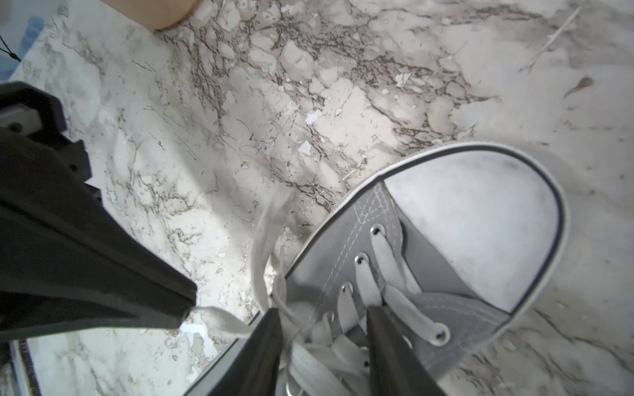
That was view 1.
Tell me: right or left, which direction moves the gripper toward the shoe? right
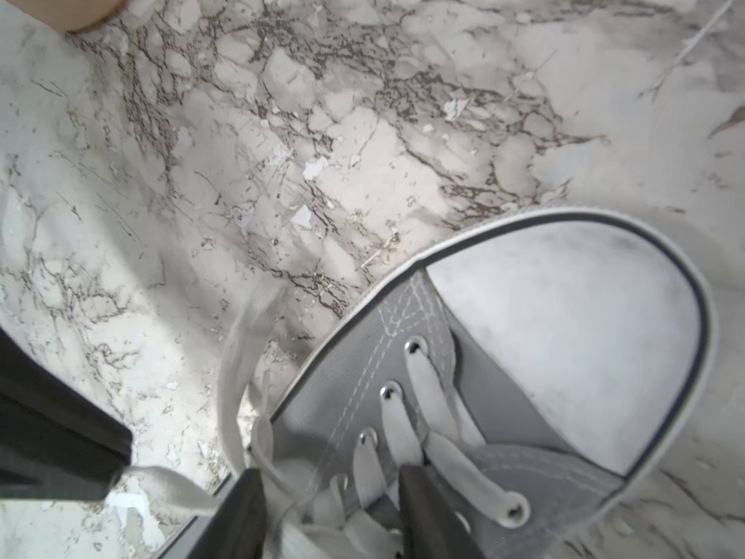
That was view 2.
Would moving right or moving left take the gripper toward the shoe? right
